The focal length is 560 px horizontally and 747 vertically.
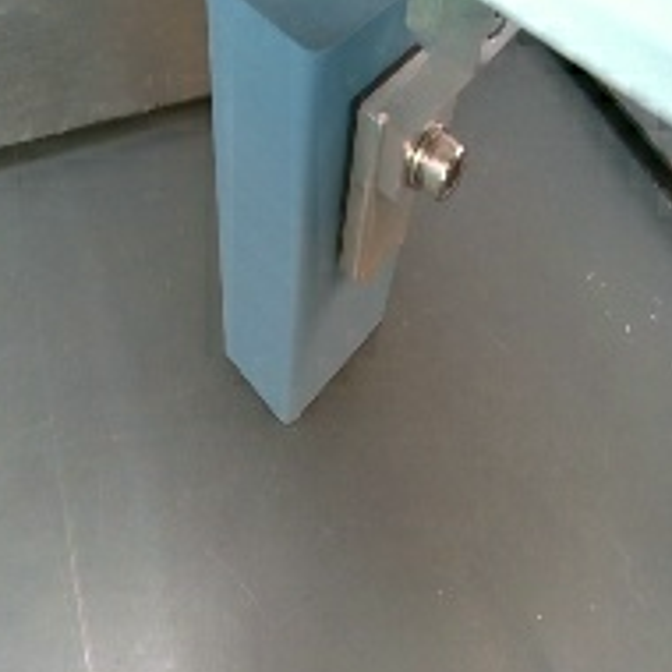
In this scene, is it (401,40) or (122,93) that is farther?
(122,93)

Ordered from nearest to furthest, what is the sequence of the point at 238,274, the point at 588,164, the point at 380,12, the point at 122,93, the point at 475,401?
the point at 380,12 < the point at 238,274 < the point at 475,401 < the point at 122,93 < the point at 588,164

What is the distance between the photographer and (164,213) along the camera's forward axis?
0.20 meters

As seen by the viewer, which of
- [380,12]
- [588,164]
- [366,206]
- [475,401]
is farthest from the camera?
[588,164]

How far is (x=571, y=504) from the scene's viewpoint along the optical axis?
0.18 m

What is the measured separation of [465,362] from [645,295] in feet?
0.26

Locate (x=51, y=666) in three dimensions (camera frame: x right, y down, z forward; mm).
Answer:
(-73, 64, 137)

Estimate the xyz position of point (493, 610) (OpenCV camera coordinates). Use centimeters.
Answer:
(4.3, 5.7, 16.1)

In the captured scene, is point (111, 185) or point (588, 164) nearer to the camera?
point (111, 185)

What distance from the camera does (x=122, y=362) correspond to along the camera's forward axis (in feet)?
0.58

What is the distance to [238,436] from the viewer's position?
171mm

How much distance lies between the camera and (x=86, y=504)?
15.5 cm

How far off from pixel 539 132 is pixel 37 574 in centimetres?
23.6

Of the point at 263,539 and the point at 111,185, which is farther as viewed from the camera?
the point at 111,185

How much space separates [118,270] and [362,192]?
102 mm

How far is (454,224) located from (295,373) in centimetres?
9.4

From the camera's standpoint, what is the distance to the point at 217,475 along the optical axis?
0.17 m

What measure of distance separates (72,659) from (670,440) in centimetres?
18.9

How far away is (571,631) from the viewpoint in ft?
0.53

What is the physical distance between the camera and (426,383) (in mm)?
189

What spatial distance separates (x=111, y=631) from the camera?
0.14m

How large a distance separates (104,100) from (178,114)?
31 millimetres

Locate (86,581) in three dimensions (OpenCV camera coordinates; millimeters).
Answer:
(-68, 50, 147)
